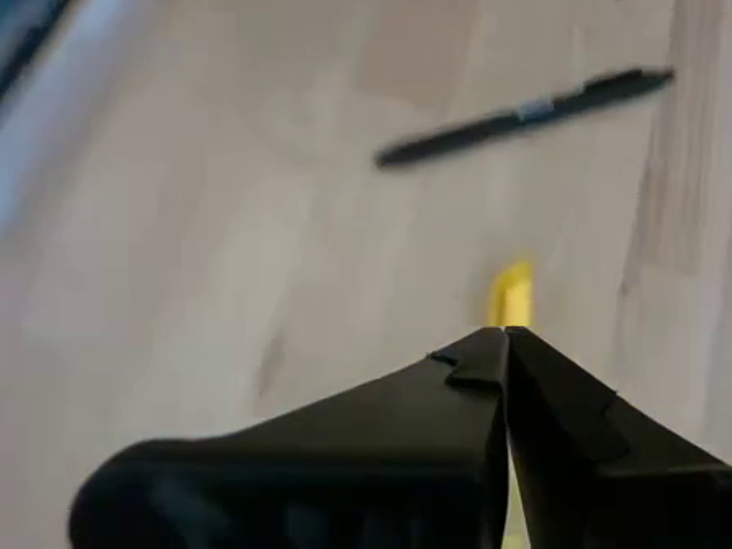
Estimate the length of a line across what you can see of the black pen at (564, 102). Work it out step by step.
Real span ≈ 14.7 cm
Opposite edges: (377, 159), (671, 71)
Span in the image = sqrt((671 - 377)^2 + (159 - 71)^2) = 307 px
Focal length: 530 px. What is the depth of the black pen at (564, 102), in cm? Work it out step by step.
Distance from the camera = focal length * real span / span in the image = 530 * 14.7 / 307 = 25.4 cm
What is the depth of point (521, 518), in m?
0.21
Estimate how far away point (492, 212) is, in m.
0.23
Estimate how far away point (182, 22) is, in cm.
22.8
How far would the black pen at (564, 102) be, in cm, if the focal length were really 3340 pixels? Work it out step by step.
Distance from the camera = focal length * real span / span in the image = 3340 * 14.7 / 307 = 159.9 cm
